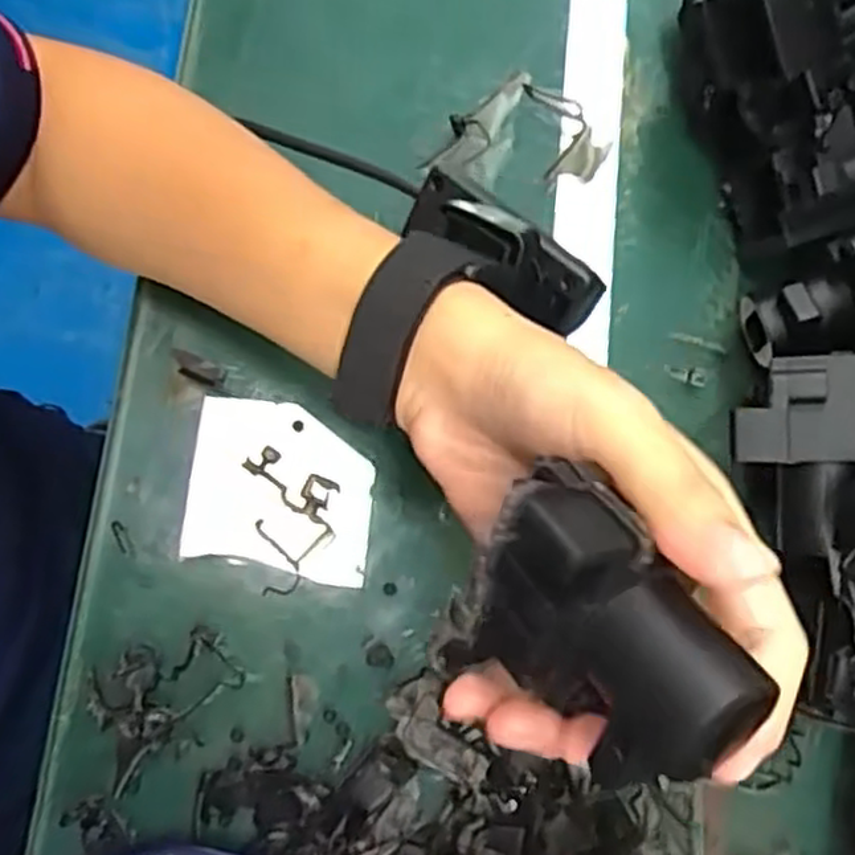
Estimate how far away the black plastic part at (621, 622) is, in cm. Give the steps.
Endpoints: (502, 509), (732, 752)
True size ≈ 7.2 cm
Size in the image = √((732 − 502)² + (752 − 509)²) = 335 px
Focal length ≈ 900 px
Depth = focal length × true size ÷ size in the image = 900 × 7.2 ÷ 335 = 19.3 cm
